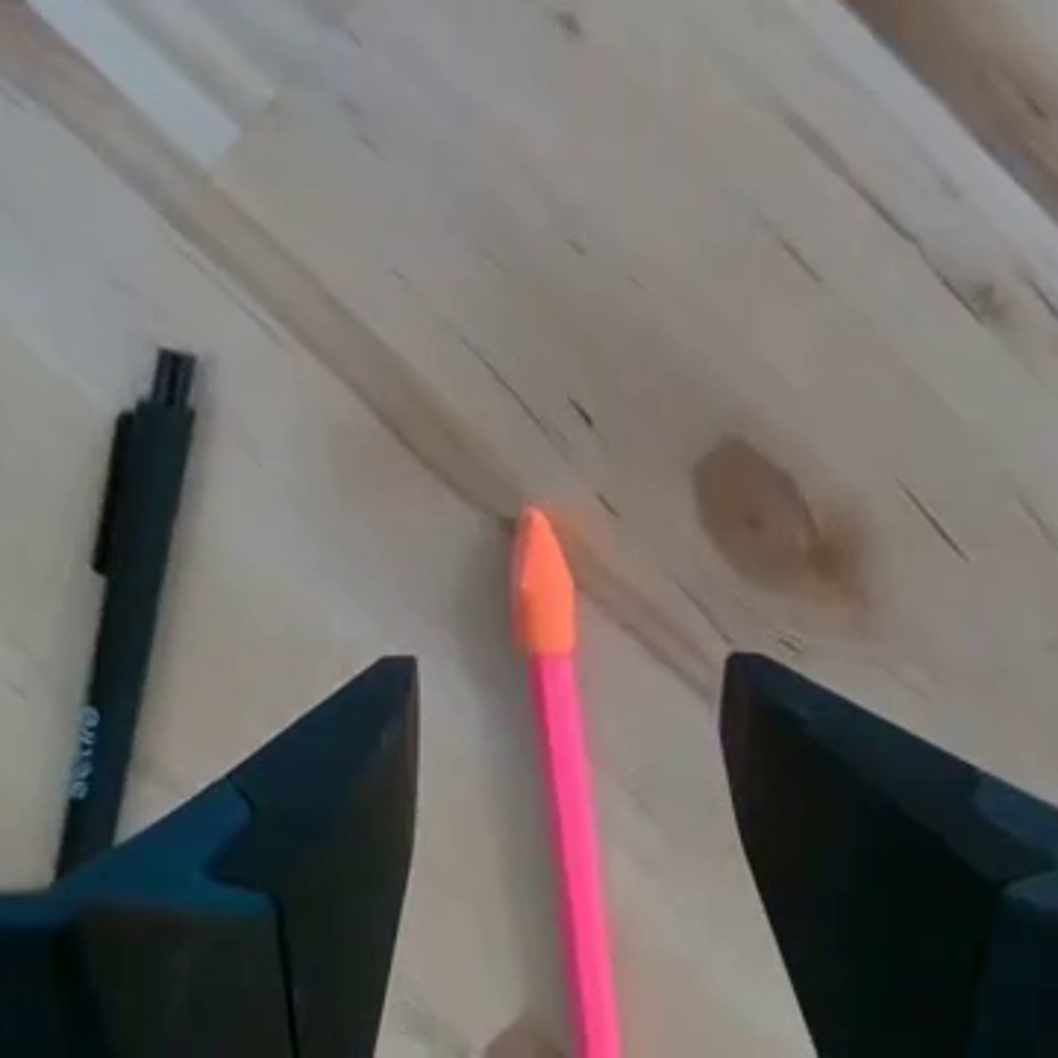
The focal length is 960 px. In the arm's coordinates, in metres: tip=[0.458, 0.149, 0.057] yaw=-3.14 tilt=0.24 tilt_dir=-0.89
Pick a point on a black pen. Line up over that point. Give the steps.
Black pen: at (151, 427)
Going straight down, the gripper lands at: (602, 580)
Offset right in the image ≈ -0.078 m
Offset up in the image ≈ 0.026 m
Image right, in the arm's axes = (cos(yaw), sin(yaw)) = (cos(-3.14), sin(-3.14)) = (-1.000, -0.002)
Image up, in the arm's axes = (-sin(yaw), cos(yaw)) = (0.002, -1.000)
Move = offset right × image right + offset up × image up = -0.078 × (-1.000, -0.002) + 0.026 × (0.002, -1.000) = (0.078, -0.026) m
New position = tip + move = (0.458, 0.149) + (0.078, -0.026) = (0.536, 0.123) m
Length of the move = √(0.078² + (-0.026)²) = 0.082 m
Lined up before the move (within 0.02 m)? 0.082 ≥ 0.02, so no
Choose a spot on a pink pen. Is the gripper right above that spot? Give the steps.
Pink pen: at (542, 574)
Going straight down, the gripper lands at: (602, 580)
Offset right in the image ≈ -0.010 m
Offset up in the image ≈ 0.002 m
Image right, in the arm's axes = (cos(yaw), sin(yaw)) = (cos(-3.14), sin(-3.14)) = (-1.000, -0.002)
Image up, in the arm's axes = (-sin(yaw), cos(yaw)) = (0.002, -1.000)
Move = offset right × image right + offset up × image up = -0.010 × (-1.000, -0.002) + 0.002 × (0.002, -1.000) = (0.010, -0.002) m
New position = tip + move = (0.458, 0.149) + (0.010, -0.002) = (0.468, 0.147) m
Length of the move = √(0.010² + (-0.002)²) = 0.010 m
Lined up (within 0.02 m)? 0.010 < 0.02, so yes
